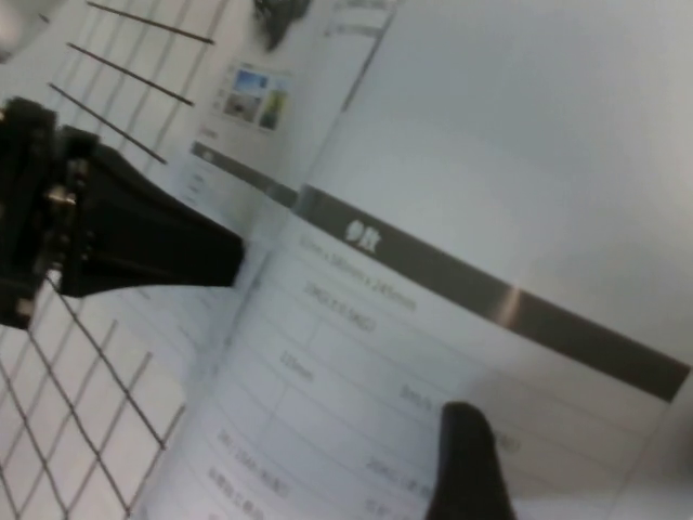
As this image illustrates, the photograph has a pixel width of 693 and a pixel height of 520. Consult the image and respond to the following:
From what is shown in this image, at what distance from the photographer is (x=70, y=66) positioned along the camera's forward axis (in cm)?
62.4

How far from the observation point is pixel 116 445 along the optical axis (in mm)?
365

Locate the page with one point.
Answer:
(520,163)

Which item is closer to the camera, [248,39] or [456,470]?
[456,470]

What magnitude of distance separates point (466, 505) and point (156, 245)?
215 millimetres

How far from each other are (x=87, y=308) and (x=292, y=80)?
0.213 metres

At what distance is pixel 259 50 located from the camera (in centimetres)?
35.4

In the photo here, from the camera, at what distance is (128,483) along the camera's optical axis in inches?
13.64

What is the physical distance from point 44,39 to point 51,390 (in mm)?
422

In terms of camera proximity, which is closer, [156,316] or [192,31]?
[156,316]

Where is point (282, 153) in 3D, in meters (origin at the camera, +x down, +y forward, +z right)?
(-0.056, 0.303, -0.029)

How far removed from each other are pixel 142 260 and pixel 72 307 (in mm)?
199

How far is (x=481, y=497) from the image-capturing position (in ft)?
0.280

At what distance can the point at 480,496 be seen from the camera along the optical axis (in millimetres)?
86

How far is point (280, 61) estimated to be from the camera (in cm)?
33.3

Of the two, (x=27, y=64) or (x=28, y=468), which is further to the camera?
(x=27, y=64)

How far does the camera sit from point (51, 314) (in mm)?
463

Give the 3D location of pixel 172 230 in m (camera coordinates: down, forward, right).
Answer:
(-0.018, 0.275, -0.072)
